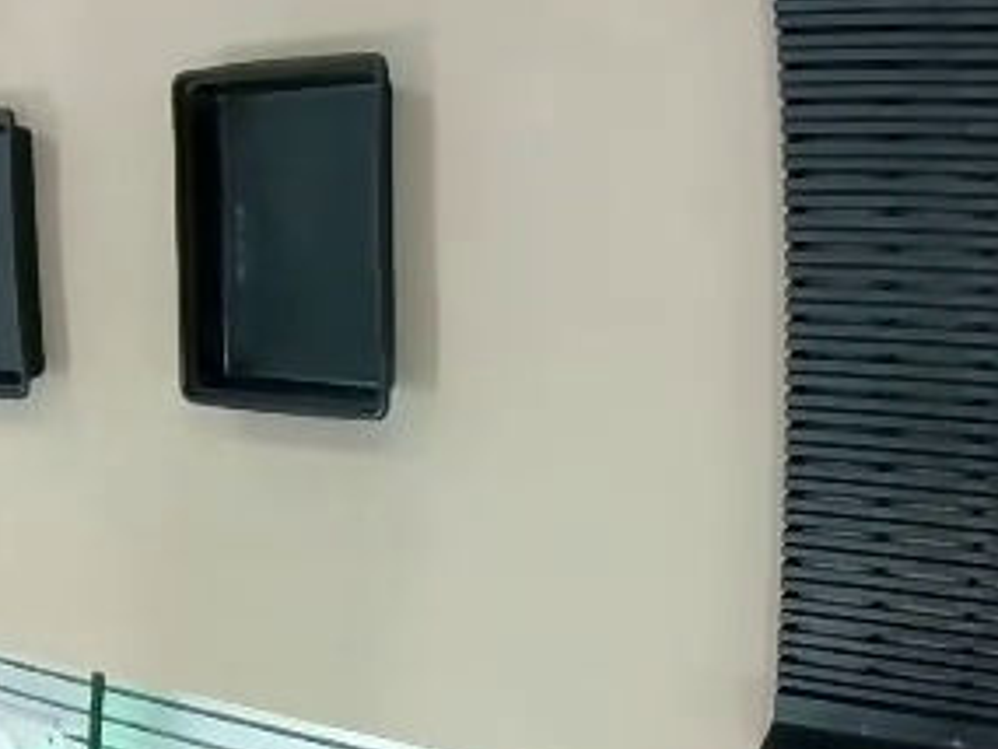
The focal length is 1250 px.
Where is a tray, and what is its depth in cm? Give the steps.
Pixel: (278, 138)
Edges: (282, 62), (288, 412)
Size in the image = √((288 − 282)² + (412 − 62)²) = 350 px
Real size ≈ 19.1 cm
Depth = focal length × real size ÷ size in the image = 1250 × 19.1 ÷ 350 = 68.2 cm
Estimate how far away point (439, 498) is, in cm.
67.3
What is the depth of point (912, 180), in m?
0.47
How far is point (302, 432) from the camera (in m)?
0.71
